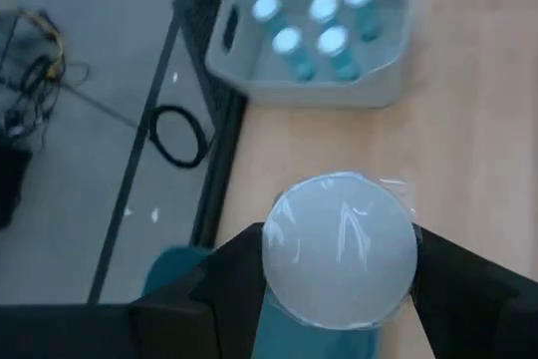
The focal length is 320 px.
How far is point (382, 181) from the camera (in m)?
0.314
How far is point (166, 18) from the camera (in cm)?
171.0
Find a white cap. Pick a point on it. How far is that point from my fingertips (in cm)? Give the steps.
Where the fingertips would meet: at (336, 239), depth ≈ 11.0 cm
White cap: at (340, 261), depth ≈ 9.0 cm
Forward = object depth - fingertip depth = 9.0 - 11.0 = -2.0 cm
Right of the fingertips ≈ -0.1 cm
Down from the fingertips ≈ 0.3 cm
Distance = √(forward² + right² + down²) = √((-2.0)² + (-0.1)² + 0.3²) = 2.0 cm
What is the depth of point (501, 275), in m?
0.068
